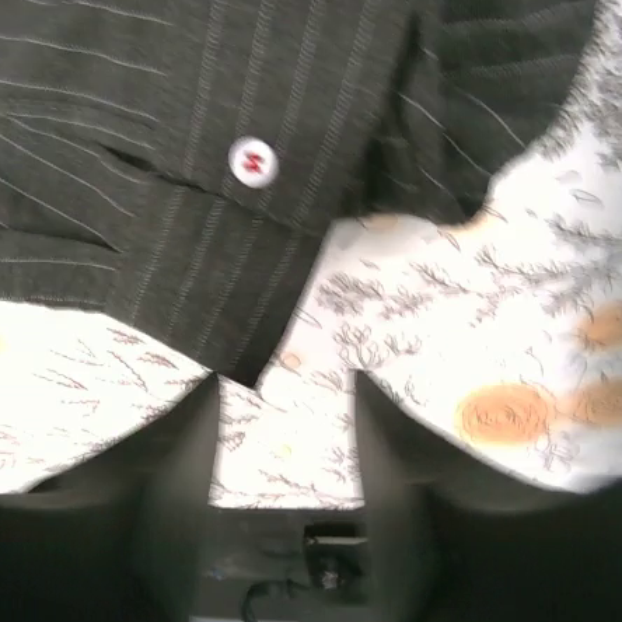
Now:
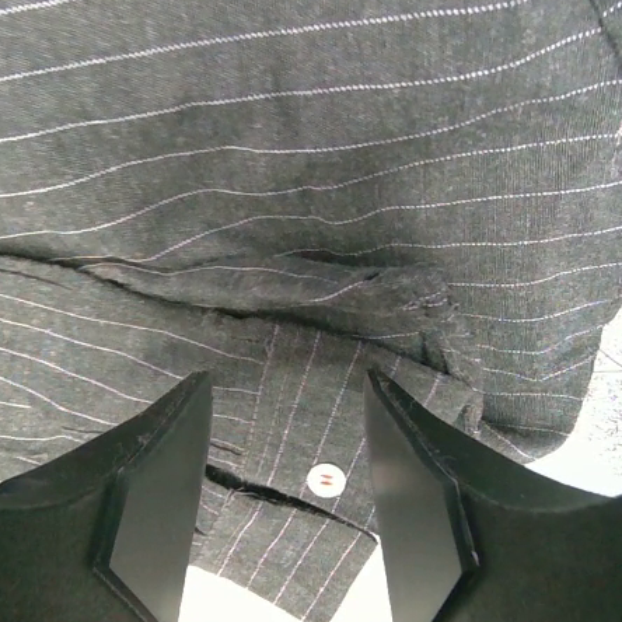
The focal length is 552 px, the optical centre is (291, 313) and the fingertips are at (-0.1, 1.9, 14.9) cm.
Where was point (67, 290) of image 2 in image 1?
out of view
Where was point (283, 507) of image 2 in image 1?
[208, 197]
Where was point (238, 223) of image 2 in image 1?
out of view
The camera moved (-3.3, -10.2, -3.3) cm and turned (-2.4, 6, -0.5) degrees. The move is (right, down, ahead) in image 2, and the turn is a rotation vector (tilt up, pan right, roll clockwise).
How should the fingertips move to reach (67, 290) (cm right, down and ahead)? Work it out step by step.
Same point in image 1: out of view, so can't triangulate
Depth ~ 14.9 cm
Right of the camera = (x - centre x) * depth / focal length = (67 - 291) * 14.9 / 552 = -6.0 cm
Down from the camera = (y - centre y) * depth / focal length = (290 - 313) * 14.9 / 552 = -0.6 cm
Offset = (right, down, depth) - fingertips = (-6.0, -0.6, 14.9) - (-0.1, 1.9, 14.9) = (-5.9, -2.5, 0.0) cm
Between the fingers? no
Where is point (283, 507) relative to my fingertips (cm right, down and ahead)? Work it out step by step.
Same point in image 1: (208, 197)
Lens distortion: small
With the camera's turn undone = (208, 197) rotated by (2.4, -6, 0.5) degrees = (148, 169)
Shift in y = 169 - 507 = -338 px
Pixels from centre = 169 - 313 = -144 px
Depth = (focal length * move down - pixels from centre * move ahead) / shift = (552 * (-10.2) - (-144) * (-3.3)) / (-338) = (-5630.4 - 475.2) / (-338) = -6105.6 / (-338) = 18.1 cm
Right of the camera = (x - centre x) * depth / focal length = (283 - 291) * 18.1 / 552 = -0.3 cm
Down from the camera = (y - centre y) * depth / focal length = (507 - 313) * 18.1 / 552 = 6.4 cm
Offset = (right, down, depth) - fingertips = (-0.3, 6.4, 18.1) - (-0.1, 1.9, 14.9) = (-0.2, 4.5, 3.2) cm
Between the fingers? no
